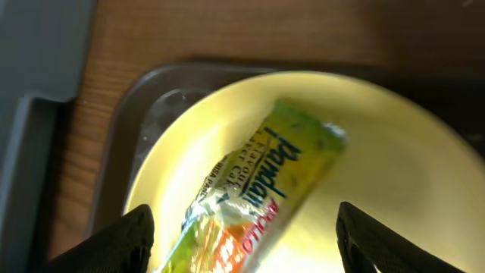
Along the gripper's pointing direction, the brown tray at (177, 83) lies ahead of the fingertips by four inches.
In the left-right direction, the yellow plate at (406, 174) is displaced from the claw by three inches to the right.
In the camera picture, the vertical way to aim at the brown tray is up.
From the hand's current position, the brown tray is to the left.
